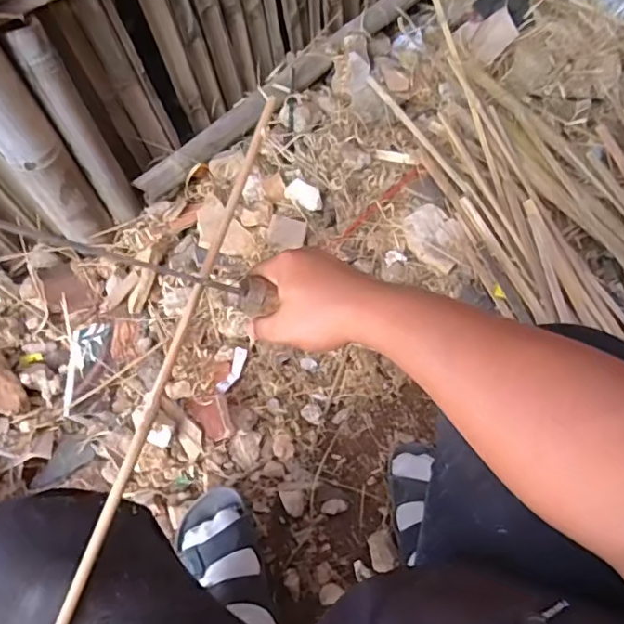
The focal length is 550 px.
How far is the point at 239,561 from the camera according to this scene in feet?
2.24

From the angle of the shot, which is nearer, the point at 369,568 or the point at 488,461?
the point at 488,461

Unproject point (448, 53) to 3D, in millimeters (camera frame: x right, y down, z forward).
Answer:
(251, -474, 1011)

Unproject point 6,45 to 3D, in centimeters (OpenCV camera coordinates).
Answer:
(-34.4, -30.0, 61.9)

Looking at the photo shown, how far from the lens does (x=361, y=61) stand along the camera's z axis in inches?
39.90

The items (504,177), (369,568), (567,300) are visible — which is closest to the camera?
(369,568)

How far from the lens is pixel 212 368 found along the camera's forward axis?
0.82 m

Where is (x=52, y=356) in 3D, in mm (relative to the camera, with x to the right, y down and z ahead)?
(-380, 64, 809)

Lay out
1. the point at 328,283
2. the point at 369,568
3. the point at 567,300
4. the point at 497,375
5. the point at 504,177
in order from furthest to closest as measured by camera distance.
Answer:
the point at 504,177 → the point at 567,300 → the point at 369,568 → the point at 328,283 → the point at 497,375

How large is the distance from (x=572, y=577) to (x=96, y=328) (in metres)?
0.69

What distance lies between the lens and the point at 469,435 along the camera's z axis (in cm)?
36.7

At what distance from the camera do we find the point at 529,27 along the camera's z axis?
1069 millimetres

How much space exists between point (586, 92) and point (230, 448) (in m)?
0.89

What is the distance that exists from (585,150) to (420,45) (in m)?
0.37

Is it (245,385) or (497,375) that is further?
(245,385)

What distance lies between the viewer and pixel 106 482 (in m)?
0.78

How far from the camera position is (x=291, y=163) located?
0.93m

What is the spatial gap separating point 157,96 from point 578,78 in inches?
30.30

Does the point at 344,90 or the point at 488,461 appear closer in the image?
the point at 488,461

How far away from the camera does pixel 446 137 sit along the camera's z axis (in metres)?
0.96

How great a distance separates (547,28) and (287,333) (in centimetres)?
97.5

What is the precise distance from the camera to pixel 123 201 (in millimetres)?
858

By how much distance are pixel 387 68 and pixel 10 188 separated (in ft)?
2.23
